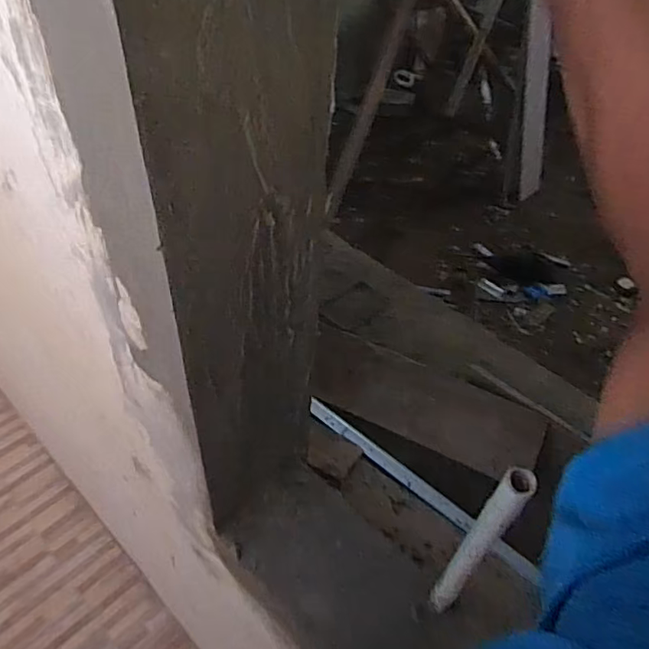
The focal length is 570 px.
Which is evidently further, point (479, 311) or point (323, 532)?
point (479, 311)

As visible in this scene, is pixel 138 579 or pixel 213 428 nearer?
pixel 213 428

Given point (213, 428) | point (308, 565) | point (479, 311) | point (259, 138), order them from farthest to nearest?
1. point (479, 311)
2. point (308, 565)
3. point (213, 428)
4. point (259, 138)

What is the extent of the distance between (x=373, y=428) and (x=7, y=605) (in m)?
1.078

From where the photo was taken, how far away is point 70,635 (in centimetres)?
136.1

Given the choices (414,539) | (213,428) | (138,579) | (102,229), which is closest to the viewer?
(102,229)

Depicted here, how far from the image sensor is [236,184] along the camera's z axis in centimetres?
39.5

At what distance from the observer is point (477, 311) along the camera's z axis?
2.692 metres

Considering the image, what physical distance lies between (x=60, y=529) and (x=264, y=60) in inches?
60.64

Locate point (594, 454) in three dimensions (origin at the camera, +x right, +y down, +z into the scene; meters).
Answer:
(0.135, 0.065, 0.285)

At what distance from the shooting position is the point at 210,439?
1.773ft

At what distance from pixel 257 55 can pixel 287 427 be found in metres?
0.434

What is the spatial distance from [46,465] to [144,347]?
1364 millimetres

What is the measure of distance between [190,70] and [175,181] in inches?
2.59

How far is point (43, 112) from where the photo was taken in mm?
403

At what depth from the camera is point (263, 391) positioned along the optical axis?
1.897ft

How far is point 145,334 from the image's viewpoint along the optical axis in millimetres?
490

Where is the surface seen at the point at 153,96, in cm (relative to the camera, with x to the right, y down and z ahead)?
(-9.4, -12.5, 31.1)

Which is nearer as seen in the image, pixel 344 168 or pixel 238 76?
pixel 238 76

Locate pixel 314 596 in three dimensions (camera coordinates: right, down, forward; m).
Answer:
(-0.011, 0.304, 0.634)

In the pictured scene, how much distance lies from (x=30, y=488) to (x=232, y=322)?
1427 millimetres

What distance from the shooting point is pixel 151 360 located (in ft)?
1.694

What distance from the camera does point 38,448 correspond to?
66.41 inches
